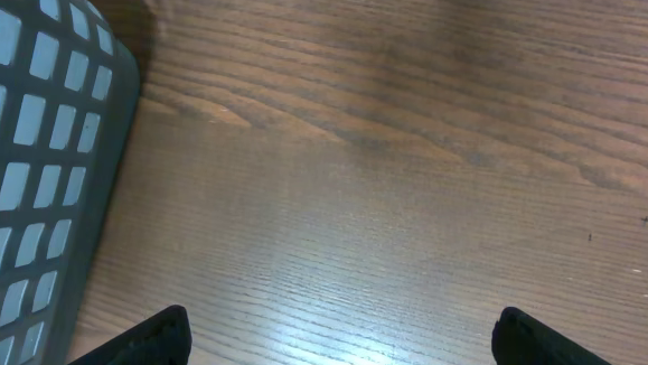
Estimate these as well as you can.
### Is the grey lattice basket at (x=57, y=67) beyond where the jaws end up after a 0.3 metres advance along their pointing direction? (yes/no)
no

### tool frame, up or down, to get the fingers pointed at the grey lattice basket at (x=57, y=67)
up

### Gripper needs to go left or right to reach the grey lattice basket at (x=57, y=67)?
left

